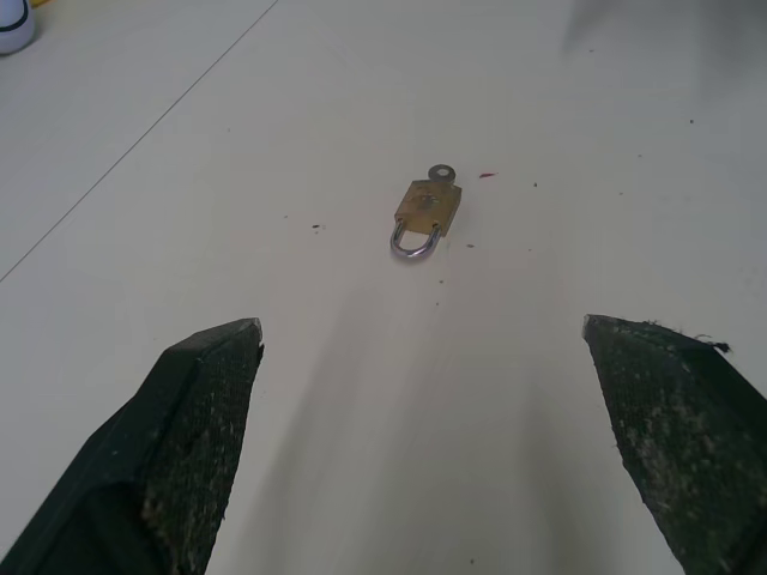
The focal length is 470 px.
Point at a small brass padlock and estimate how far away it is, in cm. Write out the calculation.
Position in the image: (429, 204)
Edge pixels: (403, 200), (450, 224)
Apparent size = √((450 - 403)² + (224 - 200)²) = 53 px
Physical size ≈ 2.3 cm
Distance from the camera = focal length × physical size / apparent size = 470 × 2.3 / 53 = 20.4 cm
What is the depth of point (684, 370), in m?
0.07
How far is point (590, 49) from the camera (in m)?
0.25
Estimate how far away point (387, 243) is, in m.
0.21
